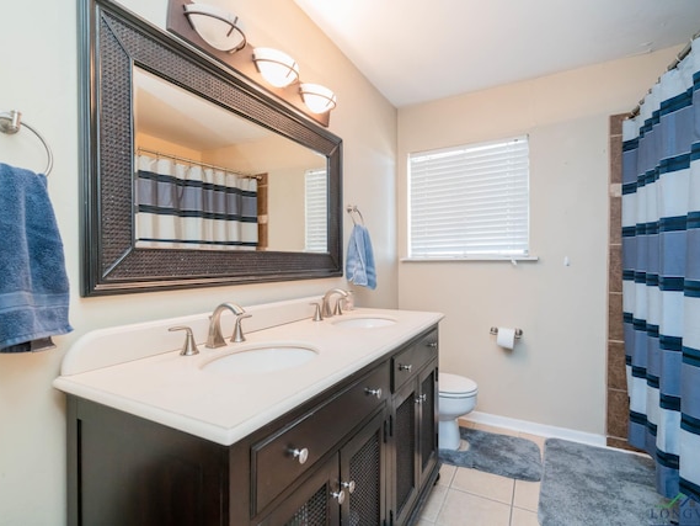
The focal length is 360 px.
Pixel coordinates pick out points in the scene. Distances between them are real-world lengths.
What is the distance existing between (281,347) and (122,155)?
2.45 ft

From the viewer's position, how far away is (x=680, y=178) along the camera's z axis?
145cm

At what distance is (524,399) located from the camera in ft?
7.88

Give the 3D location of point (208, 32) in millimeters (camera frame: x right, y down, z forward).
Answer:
(-473, -766, 1172)

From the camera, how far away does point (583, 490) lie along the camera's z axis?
178 centimetres

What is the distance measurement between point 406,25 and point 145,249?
1672mm

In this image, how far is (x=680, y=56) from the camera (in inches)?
58.6

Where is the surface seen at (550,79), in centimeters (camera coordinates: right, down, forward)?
(128, -117, 231)

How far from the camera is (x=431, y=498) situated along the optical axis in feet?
5.70

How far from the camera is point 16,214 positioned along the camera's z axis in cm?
69

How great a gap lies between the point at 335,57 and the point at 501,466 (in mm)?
2442

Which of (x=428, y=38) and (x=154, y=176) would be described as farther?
(x=428, y=38)

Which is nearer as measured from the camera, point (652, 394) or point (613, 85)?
point (652, 394)

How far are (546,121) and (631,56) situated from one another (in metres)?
0.52

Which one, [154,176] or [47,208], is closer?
[47,208]

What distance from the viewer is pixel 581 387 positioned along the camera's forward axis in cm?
226

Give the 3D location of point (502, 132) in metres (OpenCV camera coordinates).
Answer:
(1.02, -0.88, 2.43)

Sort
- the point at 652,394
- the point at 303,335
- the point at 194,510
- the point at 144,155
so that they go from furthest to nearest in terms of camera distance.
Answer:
the point at 652,394
the point at 303,335
the point at 144,155
the point at 194,510

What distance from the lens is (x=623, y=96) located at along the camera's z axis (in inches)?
84.5

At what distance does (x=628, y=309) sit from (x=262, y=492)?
213cm

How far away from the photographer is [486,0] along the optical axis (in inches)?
65.0

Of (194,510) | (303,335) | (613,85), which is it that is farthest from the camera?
(613,85)

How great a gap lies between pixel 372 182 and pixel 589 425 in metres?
2.04
